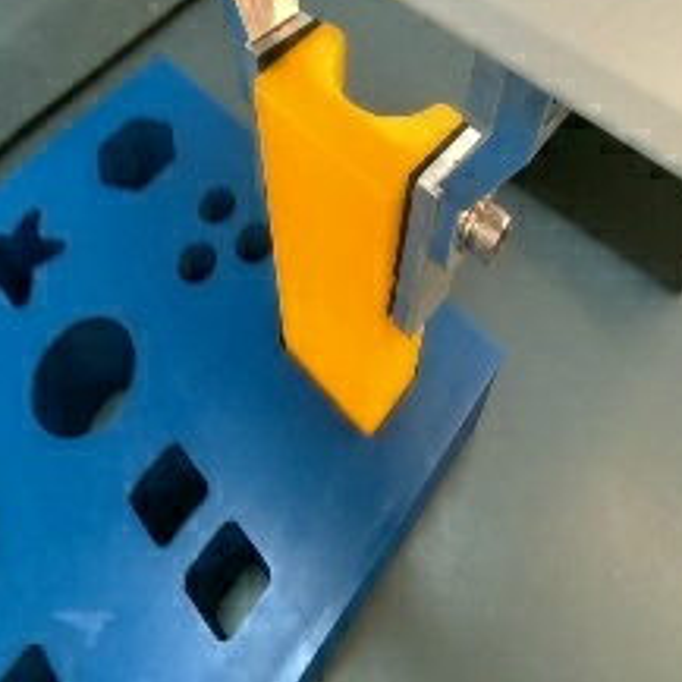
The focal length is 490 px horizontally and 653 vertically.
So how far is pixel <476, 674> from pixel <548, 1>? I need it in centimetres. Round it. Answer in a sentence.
The distance is about 19 centimeters.
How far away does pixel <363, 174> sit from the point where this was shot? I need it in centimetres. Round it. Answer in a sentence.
I'd estimate 12 centimeters.
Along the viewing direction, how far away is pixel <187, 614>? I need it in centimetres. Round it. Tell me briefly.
About 16 centimeters.
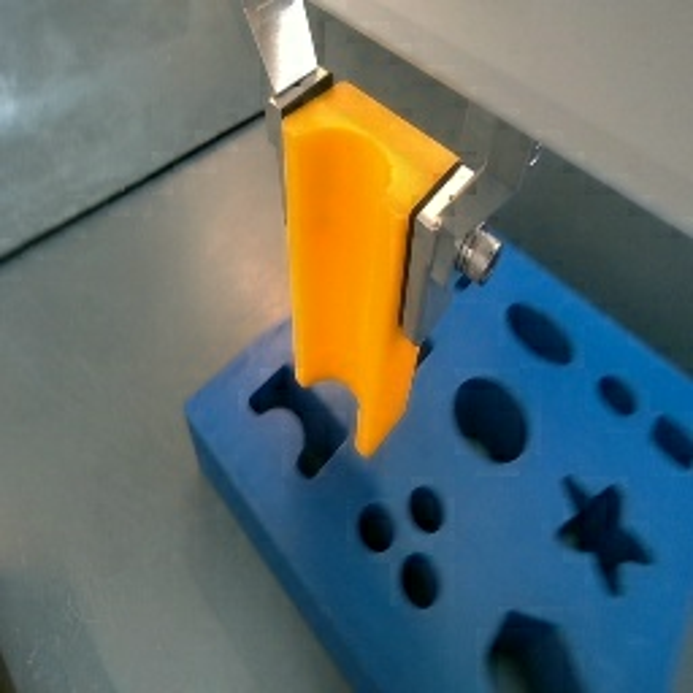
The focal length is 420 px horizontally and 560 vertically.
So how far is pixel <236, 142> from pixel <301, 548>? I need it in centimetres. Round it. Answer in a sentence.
The distance is about 34 centimeters.
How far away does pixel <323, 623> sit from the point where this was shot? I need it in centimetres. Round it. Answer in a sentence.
I'd estimate 19 centimeters.
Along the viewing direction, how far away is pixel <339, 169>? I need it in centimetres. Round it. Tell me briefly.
About 13 centimeters.
